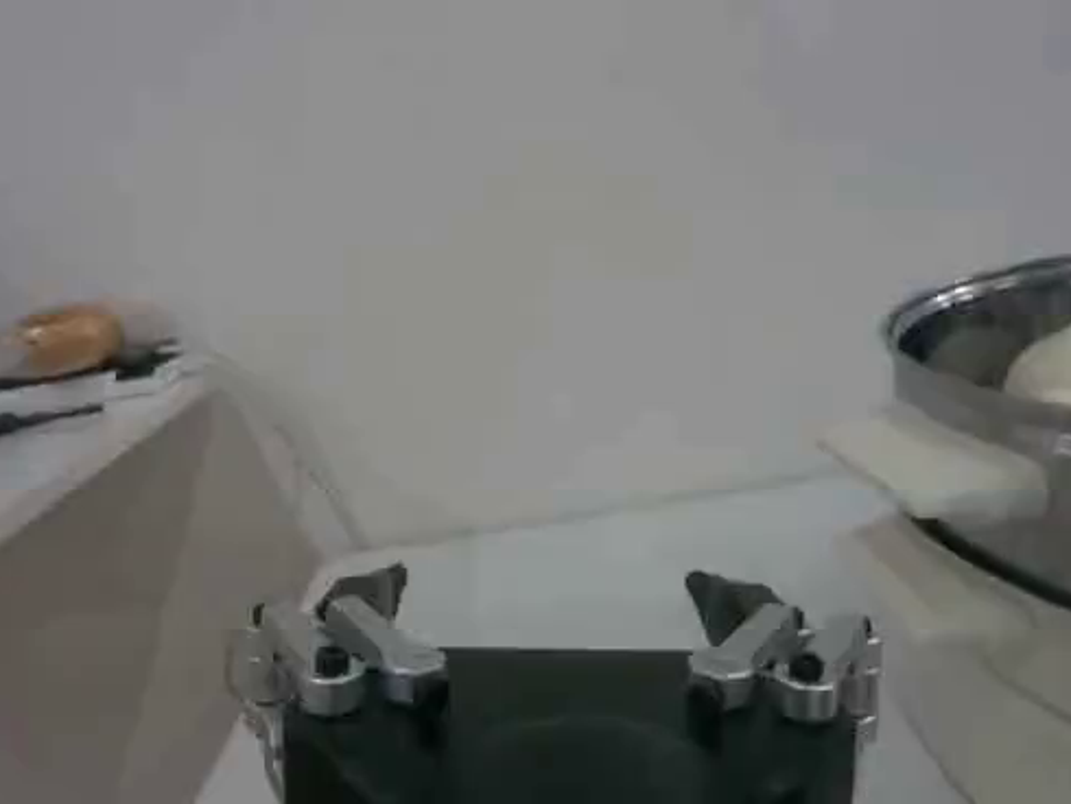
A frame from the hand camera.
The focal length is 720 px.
Estimate depth: the white handle @ column 951, row 479. Tell me briefly.
Somewhere near 0.255 m.
What's the physical length of the white handle @ column 951, row 479? Tell me briefly.
Maybe 0.084 m.
